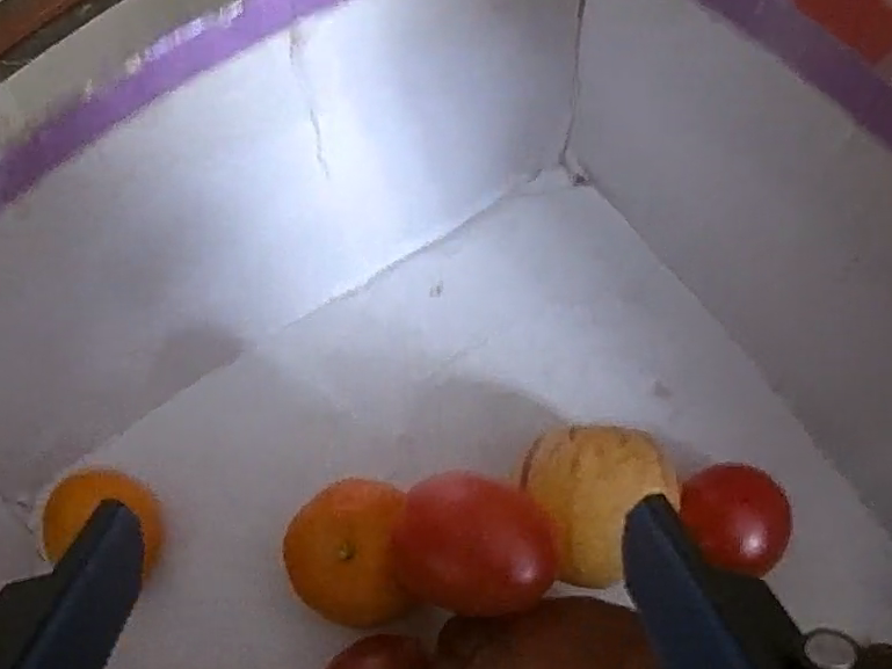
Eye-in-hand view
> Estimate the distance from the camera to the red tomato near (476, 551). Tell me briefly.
The depth is 15.2 cm.
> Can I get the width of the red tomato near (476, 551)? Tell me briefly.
About 3.9 cm across.
